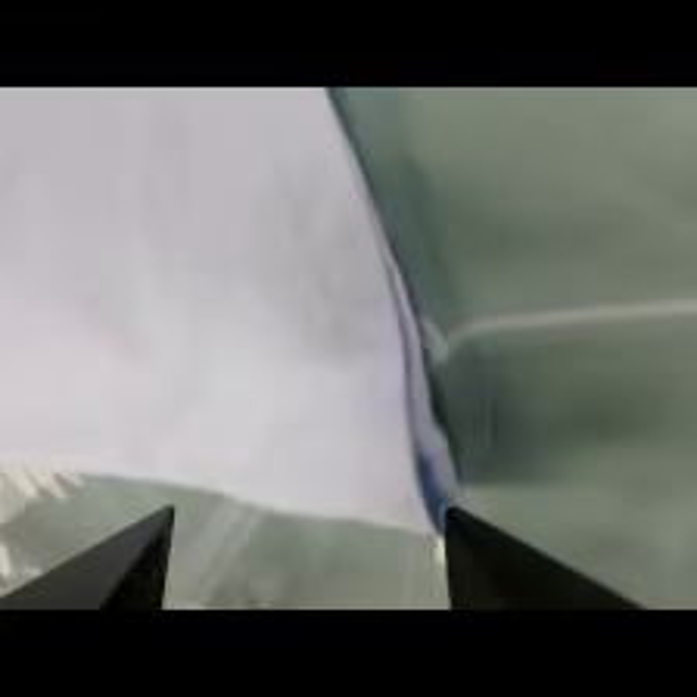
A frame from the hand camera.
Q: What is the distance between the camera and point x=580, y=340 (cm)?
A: That's 13.8 cm.
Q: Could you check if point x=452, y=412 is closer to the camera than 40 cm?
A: yes
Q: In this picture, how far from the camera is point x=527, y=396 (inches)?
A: The depth is 6.0 in.
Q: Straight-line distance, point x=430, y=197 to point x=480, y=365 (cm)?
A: Somewhere around 3.9 cm.
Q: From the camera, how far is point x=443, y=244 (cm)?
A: 13.8 cm or so.
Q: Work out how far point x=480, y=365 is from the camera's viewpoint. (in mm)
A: About 153 mm from the camera.
